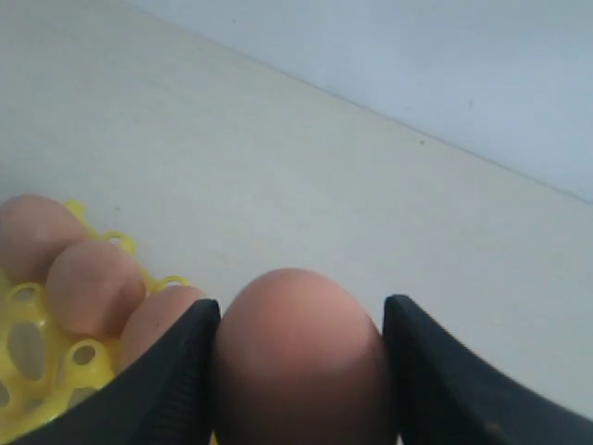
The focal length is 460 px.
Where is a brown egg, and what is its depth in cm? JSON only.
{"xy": [301, 375], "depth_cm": 9.2}
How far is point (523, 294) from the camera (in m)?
0.290
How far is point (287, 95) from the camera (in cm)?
43.7
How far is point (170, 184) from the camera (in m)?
0.348
